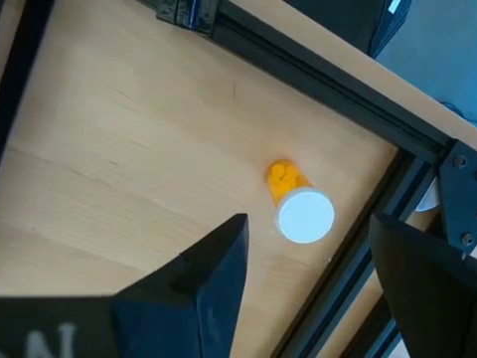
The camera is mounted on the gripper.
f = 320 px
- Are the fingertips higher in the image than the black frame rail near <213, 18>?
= no
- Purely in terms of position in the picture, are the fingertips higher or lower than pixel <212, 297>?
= higher
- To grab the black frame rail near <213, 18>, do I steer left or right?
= left
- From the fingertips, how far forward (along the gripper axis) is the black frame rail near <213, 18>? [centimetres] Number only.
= 7
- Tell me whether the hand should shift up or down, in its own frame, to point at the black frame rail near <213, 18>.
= up
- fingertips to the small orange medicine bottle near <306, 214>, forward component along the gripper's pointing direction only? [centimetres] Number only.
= 4
